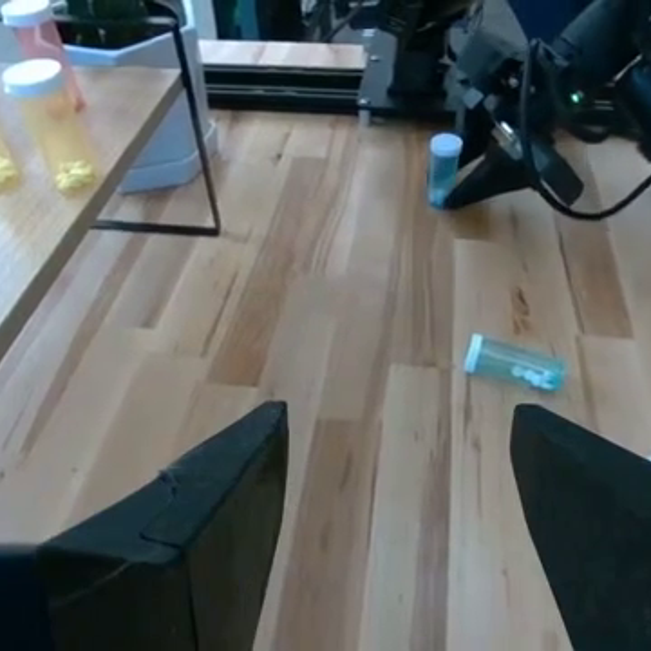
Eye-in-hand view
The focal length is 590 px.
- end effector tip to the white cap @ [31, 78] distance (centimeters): 26.5
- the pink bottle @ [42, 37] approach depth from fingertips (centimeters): 27.6
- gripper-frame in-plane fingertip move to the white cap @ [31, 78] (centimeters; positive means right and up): (-16.3, 7.3)
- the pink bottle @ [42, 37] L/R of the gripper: left
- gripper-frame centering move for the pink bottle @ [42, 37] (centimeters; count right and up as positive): (-19.4, 10.0)
